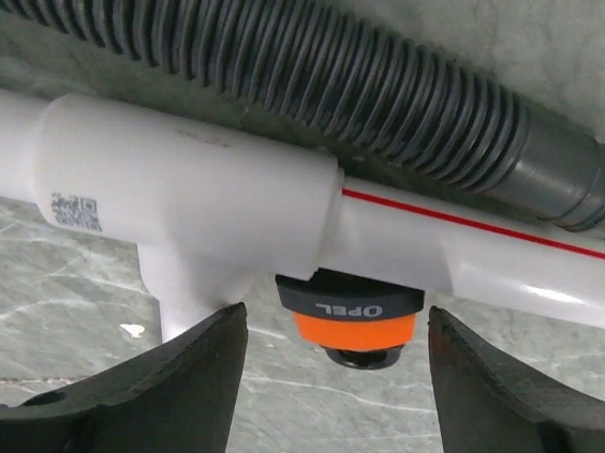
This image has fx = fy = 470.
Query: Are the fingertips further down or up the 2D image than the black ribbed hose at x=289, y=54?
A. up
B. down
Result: B.
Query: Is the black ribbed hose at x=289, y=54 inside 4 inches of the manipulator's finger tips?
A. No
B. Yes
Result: B.
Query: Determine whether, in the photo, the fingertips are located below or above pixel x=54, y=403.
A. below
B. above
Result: B.
